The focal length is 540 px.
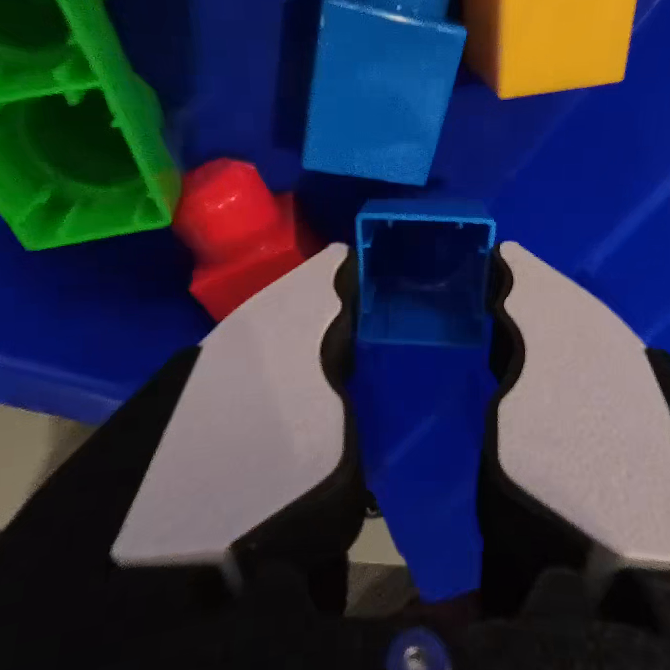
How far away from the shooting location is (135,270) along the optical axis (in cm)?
17.8

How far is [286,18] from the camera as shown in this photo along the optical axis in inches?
5.24

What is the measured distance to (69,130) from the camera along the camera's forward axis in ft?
0.45

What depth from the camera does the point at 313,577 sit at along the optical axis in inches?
6.92

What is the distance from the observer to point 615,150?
13.2 centimetres

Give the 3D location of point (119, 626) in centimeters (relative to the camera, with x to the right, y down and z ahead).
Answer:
(-2.0, 2.9, 6.3)

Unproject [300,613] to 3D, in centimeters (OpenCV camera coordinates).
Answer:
(-0.2, 2.8, 6.0)

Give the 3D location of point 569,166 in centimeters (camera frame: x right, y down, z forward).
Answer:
(7.0, -5.0, 14.5)

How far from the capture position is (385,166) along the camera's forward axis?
0.13 m

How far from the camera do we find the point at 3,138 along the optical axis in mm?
126

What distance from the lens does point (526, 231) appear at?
15.4 centimetres

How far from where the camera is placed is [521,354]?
0.09 meters
